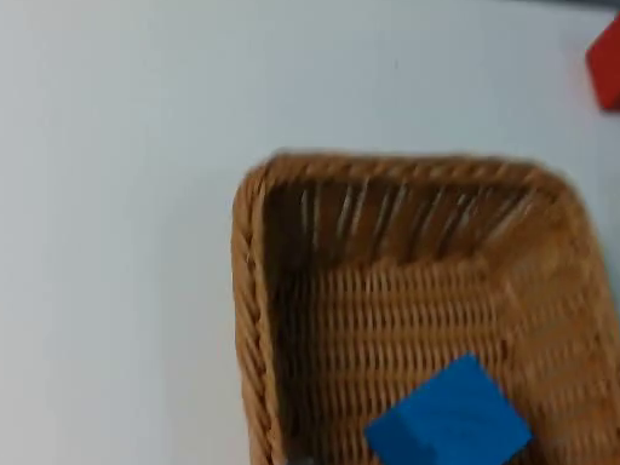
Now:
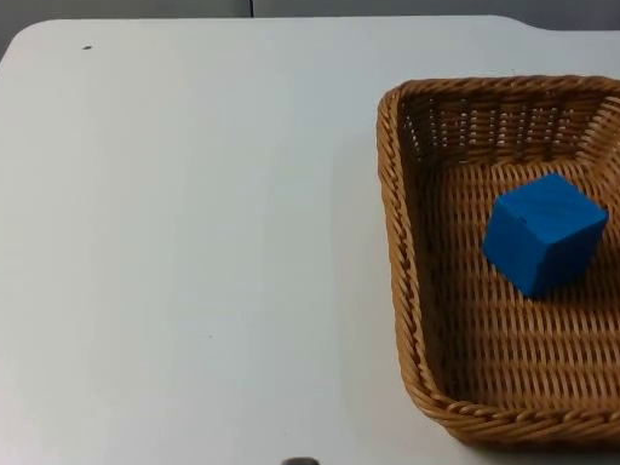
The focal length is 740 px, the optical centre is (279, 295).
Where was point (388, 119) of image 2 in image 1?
[248, 234]
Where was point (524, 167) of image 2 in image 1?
[412, 271]
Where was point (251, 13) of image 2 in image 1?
out of view
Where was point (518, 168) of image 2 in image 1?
[405, 273]
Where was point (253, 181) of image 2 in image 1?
[36, 275]
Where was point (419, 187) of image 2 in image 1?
[280, 301]
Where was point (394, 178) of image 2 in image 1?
[262, 363]
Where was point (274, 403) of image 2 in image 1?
out of view
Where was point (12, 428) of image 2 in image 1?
out of view
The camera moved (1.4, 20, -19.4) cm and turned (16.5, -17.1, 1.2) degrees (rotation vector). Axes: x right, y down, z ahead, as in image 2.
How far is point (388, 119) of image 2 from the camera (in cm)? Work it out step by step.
Same point in image 1: (248, 234)
Lens distortion: small
Without the rotation = (248, 234) rotated by (-16.5, 17.1, -1.2) degrees = (477, 451)
Shift in y = 451 - 119 = 332 px
Pixels from centre = 451 - 295 = 156 px
Depth = (focal length · move down - pixels from centre · move ahead) / shift = (740 · 20 - 156 · (-19.4)) / 332 = (14800 - (-3026.4)) / 332 = 17826.4 / 332 = 53.7 cm
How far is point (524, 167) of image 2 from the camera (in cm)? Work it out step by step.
Same point in image 1: (412, 271)
Lens distortion: small
Without the rotation = (412, 271) rotated by (-16.5, 17.1, -1.2) degrees = (674, 494)
Shift in y = 494 - 167 = 327 px
Pixels from centre = 494 - 295 = 199 px
Depth = (focal length · move down - pixels from centre · move ahead) / shift = (740 · 20 - 199 · (-19.4)) / 327 = (14800 - (-3860.6)) / 327 = 18660.6 / 327 = 57.1 cm
